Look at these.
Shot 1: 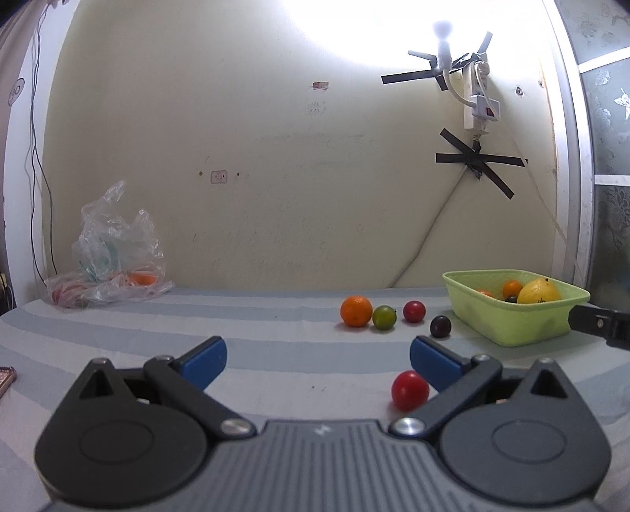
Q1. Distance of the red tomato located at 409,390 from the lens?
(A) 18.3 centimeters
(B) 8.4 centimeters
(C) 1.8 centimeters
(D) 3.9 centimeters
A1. A

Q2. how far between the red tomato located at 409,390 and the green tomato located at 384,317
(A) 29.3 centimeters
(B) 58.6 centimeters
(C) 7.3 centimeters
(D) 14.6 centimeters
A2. D

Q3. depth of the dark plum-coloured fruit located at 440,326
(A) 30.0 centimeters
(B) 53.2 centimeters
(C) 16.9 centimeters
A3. A

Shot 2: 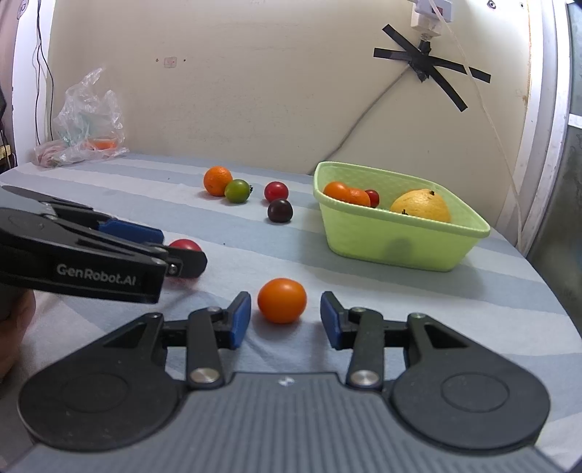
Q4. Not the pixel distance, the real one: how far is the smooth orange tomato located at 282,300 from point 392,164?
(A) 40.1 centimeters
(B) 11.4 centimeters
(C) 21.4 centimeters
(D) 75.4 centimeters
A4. A

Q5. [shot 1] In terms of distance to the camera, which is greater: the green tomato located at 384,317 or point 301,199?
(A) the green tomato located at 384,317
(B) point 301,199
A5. B

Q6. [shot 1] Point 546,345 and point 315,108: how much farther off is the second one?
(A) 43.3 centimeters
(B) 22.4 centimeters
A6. B

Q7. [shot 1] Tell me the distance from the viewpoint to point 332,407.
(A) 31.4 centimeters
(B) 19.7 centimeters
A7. B

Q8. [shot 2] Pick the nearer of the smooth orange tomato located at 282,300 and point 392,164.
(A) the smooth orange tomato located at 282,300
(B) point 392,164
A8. A

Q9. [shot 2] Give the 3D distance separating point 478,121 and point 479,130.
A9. 1.7 centimeters

